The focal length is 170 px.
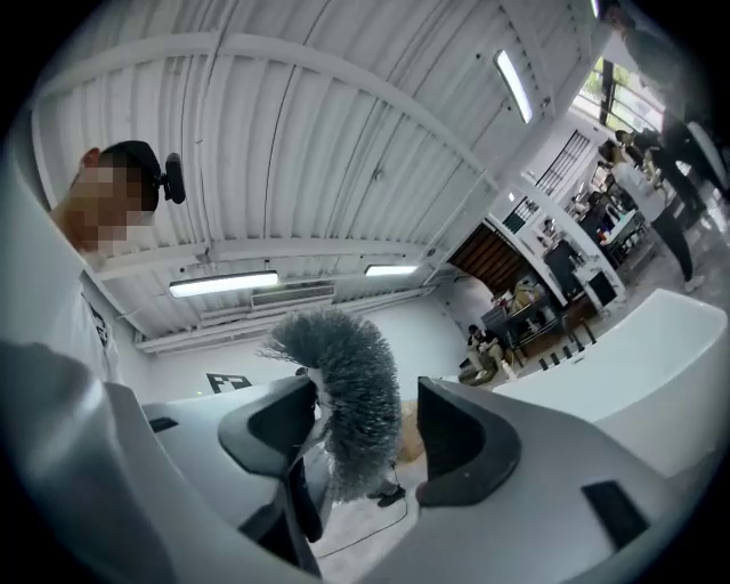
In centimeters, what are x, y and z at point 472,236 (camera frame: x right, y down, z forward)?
(236.6, -123.1, 339.0)

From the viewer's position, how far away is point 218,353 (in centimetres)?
208.3

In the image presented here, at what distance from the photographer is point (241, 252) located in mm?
1496

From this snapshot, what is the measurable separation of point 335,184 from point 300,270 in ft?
4.149

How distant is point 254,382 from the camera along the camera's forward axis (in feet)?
6.923

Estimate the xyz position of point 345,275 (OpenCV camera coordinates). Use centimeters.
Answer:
(-33.6, -26.1, 269.8)

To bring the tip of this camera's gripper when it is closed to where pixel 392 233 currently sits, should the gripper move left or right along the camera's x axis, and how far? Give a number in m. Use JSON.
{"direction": "right", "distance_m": 0.410}

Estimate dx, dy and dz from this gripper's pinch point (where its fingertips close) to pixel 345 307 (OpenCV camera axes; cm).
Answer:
(-36.4, 21.6, 287.2)

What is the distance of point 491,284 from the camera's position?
12.505 feet

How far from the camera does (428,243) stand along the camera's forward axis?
3.096 meters

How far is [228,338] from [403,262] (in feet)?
10.696

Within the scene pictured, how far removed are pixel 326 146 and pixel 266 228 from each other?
99.9 centimetres

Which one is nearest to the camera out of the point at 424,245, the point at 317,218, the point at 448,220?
the point at 317,218

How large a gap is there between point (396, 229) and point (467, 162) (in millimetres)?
1413

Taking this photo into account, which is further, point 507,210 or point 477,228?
point 507,210

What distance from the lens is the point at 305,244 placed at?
1.880 metres

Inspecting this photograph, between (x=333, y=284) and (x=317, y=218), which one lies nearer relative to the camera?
(x=317, y=218)

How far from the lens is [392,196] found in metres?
1.963

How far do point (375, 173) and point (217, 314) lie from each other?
2.737 m

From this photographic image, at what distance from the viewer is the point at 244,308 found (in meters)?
2.218

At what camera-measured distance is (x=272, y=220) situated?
1570mm

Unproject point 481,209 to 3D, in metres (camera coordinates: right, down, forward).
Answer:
(2.091, -1.499, 2.609)

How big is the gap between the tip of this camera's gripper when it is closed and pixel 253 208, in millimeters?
1845

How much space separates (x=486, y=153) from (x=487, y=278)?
113.75 inches

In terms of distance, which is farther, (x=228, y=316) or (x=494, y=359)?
(x=494, y=359)

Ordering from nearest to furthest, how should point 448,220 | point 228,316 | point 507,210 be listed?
point 228,316, point 448,220, point 507,210

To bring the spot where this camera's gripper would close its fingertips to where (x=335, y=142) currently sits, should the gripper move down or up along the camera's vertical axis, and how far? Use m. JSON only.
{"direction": "up", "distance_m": 1.355}
